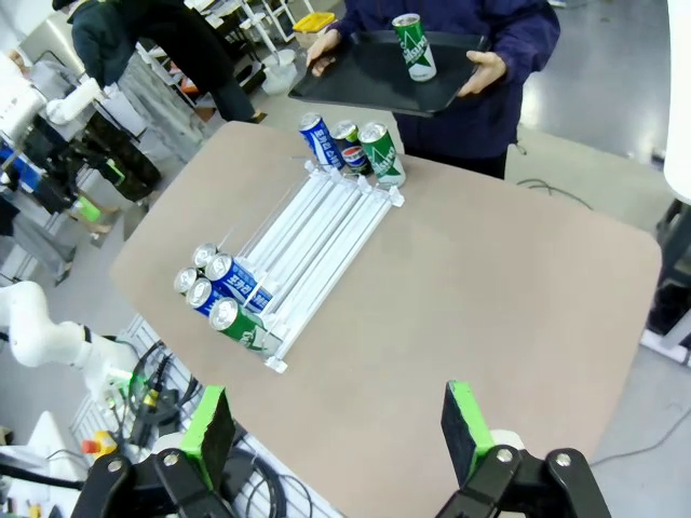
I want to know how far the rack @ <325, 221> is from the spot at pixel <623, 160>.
163.4 cm.
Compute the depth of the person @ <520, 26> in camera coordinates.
56.3 cm.
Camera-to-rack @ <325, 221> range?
75.3 cm.
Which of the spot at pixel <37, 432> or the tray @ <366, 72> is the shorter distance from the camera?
The tray @ <366, 72>.
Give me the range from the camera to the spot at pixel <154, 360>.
95.6 cm.
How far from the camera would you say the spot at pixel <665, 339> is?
104.8 cm.
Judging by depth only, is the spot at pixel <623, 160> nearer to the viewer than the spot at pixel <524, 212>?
No.
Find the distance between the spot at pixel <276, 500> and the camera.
66.1 cm.
